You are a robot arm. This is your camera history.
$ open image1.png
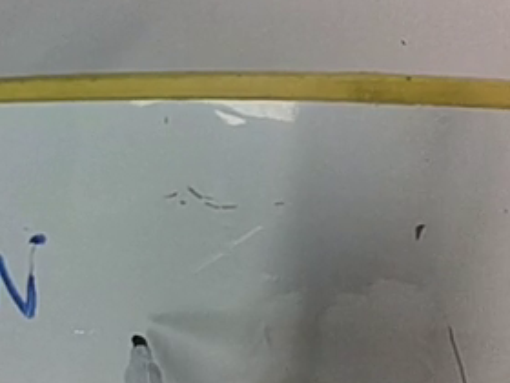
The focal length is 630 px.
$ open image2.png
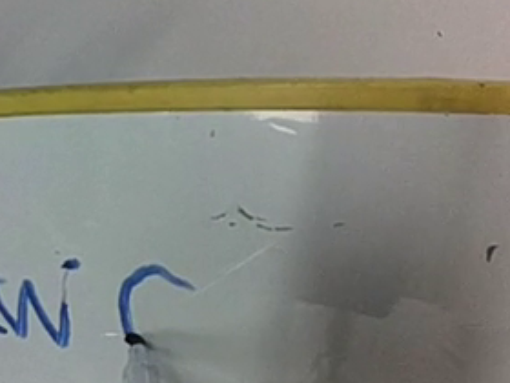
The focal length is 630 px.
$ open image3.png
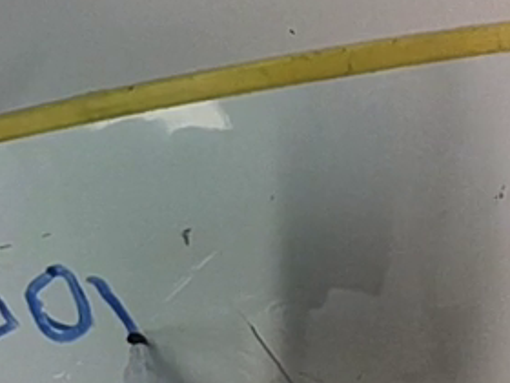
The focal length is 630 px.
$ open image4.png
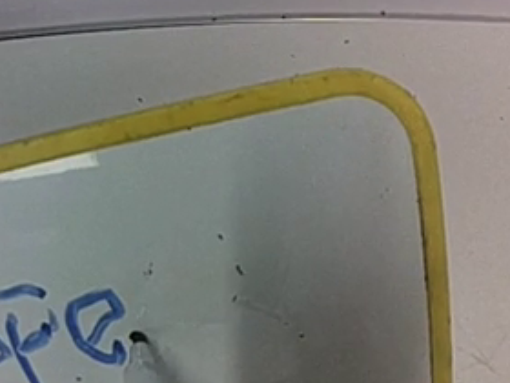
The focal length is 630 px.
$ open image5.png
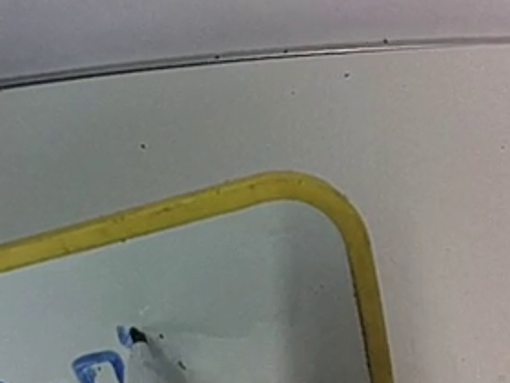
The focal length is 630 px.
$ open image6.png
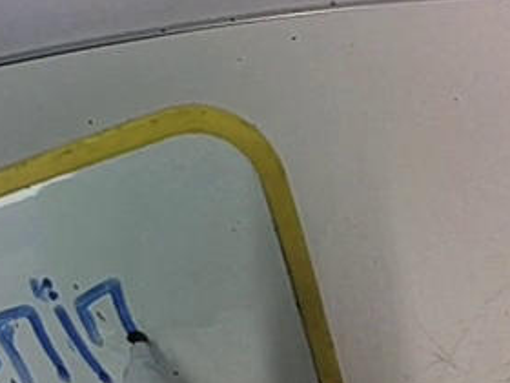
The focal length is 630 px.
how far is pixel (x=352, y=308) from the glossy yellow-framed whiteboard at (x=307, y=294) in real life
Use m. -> 0.186m
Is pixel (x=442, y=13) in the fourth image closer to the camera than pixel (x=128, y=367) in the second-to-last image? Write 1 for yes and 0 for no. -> 0
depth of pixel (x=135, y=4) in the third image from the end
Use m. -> 0.569m
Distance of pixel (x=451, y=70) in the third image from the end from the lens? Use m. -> 0.460m
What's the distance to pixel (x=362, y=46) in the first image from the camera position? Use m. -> 0.453m
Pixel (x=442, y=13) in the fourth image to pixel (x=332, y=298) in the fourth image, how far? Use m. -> 0.471m
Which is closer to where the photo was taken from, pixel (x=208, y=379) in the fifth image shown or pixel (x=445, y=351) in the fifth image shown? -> pixel (x=208, y=379) in the fifth image shown
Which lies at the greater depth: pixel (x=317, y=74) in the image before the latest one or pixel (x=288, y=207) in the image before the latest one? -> pixel (x=317, y=74) in the image before the latest one
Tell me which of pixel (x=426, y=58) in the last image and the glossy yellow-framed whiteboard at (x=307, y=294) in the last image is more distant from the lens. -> pixel (x=426, y=58) in the last image
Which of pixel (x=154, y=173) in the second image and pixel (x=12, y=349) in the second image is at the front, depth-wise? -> pixel (x=154, y=173) in the second image
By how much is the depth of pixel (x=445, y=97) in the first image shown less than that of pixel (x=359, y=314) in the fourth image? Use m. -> 0.022m
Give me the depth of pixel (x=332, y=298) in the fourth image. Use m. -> 0.146m
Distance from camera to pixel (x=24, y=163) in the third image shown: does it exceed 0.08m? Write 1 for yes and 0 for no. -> 1
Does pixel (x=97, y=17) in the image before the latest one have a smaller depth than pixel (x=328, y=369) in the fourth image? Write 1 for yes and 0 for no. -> 0
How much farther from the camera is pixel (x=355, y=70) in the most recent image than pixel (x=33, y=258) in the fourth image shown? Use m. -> 0.314m
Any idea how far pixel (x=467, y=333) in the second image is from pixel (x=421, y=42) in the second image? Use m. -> 0.339m
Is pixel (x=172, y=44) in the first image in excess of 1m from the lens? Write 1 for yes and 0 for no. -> 0
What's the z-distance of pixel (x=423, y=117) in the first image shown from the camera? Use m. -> 0.129m
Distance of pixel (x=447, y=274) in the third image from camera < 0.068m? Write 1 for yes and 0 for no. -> 0
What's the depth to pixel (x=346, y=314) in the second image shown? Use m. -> 0.130m
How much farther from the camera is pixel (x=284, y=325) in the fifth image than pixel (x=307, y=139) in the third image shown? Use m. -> 0.021m
